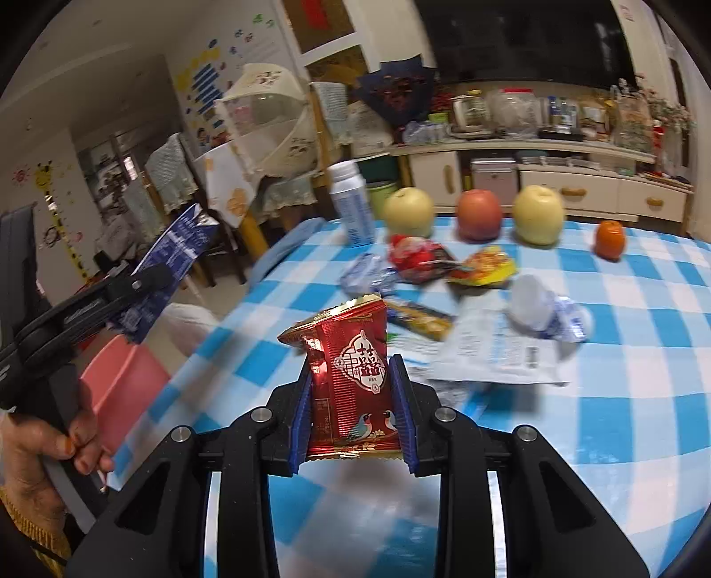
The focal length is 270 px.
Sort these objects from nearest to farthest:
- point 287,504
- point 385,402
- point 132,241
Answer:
point 385,402 → point 287,504 → point 132,241

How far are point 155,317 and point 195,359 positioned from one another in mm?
194

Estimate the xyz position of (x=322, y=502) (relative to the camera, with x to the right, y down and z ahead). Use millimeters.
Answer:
(-25, 147, 152)

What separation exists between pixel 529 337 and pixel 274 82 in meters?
1.41

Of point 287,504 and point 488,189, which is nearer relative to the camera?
point 287,504

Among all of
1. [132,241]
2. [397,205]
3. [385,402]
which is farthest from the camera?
[132,241]

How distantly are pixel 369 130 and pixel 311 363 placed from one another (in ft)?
5.25

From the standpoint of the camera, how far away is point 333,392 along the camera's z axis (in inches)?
4.03

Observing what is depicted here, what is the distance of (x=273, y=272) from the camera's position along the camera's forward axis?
18.25 inches

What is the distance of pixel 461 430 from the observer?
0.221 feet

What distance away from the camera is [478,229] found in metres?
0.34

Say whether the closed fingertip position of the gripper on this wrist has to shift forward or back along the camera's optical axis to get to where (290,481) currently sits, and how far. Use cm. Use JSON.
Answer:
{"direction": "forward", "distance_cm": 4.0}

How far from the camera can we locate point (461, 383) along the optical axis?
0.558 feet

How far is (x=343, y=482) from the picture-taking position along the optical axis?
0.532 feet

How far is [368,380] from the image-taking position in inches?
4.17

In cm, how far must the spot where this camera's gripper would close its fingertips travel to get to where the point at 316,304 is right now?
22.6

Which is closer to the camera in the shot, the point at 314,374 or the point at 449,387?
the point at 314,374

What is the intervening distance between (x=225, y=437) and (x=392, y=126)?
1.59m

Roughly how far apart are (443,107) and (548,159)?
610 mm

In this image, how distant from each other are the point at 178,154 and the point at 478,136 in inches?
57.06

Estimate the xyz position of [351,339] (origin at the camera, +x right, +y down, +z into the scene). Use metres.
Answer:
(-0.002, 0.018, 0.111)

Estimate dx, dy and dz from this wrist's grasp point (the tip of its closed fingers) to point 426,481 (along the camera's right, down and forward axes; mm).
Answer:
(45, 89, 19)

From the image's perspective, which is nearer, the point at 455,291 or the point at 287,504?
the point at 287,504

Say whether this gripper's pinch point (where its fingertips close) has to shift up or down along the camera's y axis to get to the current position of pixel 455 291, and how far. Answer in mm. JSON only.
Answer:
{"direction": "up", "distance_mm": 40}

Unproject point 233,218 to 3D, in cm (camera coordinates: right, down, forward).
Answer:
(-65.1, -39.7, 129.5)

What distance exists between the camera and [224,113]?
37.50 inches

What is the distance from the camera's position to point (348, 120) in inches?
53.40
